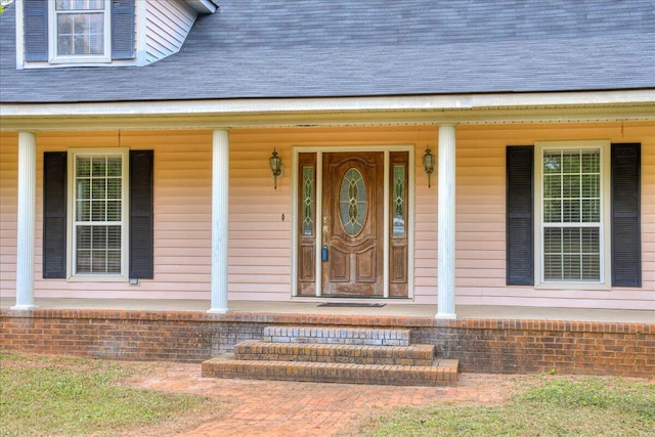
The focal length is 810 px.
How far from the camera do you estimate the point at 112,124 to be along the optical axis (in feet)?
31.8

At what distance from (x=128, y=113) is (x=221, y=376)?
3.10m

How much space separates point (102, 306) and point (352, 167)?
359cm

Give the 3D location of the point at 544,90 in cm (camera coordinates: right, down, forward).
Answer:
(219, -129, 821)

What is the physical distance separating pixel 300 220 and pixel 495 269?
2592 millimetres

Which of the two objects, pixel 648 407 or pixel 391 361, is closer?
pixel 648 407

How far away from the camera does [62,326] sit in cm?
952

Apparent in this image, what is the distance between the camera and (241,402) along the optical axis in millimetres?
7285

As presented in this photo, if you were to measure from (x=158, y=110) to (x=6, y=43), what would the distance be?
4344 millimetres

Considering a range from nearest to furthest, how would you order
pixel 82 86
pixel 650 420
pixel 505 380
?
pixel 650 420, pixel 505 380, pixel 82 86

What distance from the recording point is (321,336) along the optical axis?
875 cm

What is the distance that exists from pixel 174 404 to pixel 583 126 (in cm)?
597

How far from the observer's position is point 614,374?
837cm

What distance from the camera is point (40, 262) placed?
1111cm

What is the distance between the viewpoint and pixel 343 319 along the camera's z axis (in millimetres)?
8852

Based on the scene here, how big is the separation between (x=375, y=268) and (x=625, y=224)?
311 cm

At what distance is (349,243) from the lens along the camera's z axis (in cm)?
1055

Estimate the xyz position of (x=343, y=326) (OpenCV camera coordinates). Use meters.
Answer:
(0.17, 1.18, 8.87)

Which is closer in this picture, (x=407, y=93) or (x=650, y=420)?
(x=650, y=420)

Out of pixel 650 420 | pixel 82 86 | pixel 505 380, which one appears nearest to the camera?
pixel 650 420

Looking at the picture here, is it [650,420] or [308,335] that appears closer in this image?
[650,420]

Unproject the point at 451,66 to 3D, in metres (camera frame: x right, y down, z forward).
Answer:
(1.48, -1.81, 9.66)

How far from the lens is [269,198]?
1074 cm
